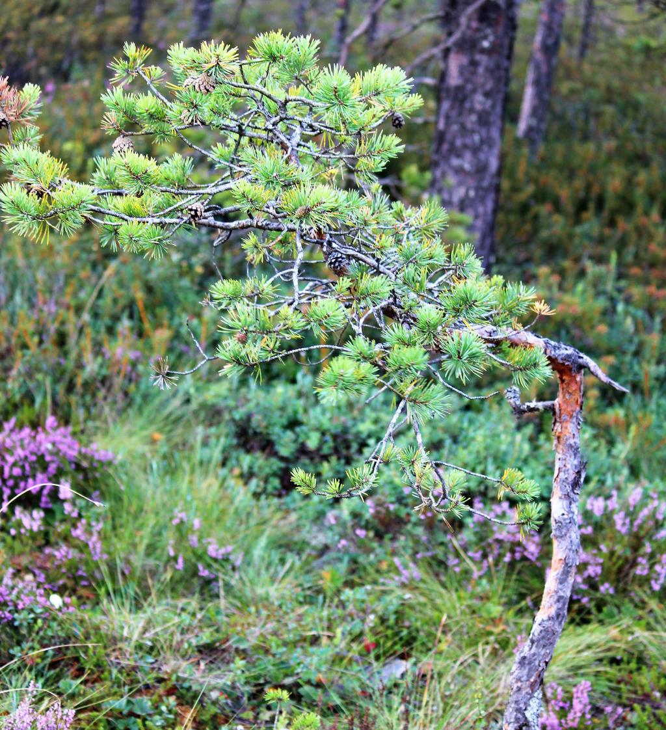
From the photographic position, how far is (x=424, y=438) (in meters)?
4.10

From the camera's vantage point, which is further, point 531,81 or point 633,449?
point 531,81

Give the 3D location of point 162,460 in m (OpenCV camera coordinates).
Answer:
(-0.97, 0.55, 3.94)

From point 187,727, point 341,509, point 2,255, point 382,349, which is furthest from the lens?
point 2,255

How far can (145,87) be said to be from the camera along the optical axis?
938 cm

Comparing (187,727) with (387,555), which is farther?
(387,555)

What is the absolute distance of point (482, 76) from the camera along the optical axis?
5277 mm

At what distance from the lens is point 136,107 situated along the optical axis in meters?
1.85

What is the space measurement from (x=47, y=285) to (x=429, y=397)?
4.30 m

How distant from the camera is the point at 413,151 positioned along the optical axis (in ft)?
28.5

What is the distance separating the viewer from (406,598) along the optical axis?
10.2ft

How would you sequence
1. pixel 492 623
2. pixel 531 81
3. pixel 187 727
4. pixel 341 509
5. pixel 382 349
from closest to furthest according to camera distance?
pixel 382 349, pixel 187 727, pixel 492 623, pixel 341 509, pixel 531 81

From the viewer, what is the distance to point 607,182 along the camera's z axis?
850cm

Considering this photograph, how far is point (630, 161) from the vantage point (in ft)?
32.5

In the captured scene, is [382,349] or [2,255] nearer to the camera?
[382,349]

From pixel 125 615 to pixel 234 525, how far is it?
83 cm

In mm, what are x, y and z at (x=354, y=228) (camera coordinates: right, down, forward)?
(57, -372, 1885)

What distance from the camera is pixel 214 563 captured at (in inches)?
129

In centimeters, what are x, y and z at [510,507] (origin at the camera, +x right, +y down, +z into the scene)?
(96, 78, 377)

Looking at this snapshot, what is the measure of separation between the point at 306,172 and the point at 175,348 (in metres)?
3.47

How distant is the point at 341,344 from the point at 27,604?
283 cm

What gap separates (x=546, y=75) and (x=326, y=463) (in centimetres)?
858

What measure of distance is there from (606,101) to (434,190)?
934cm
